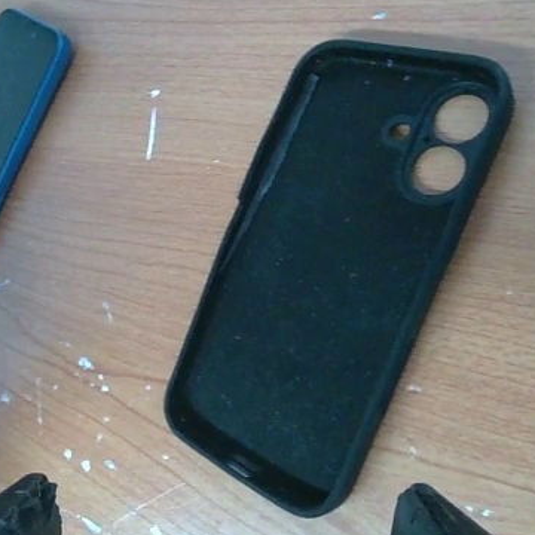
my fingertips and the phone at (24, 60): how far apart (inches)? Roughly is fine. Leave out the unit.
11

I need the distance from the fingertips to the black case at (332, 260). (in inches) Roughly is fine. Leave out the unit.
5

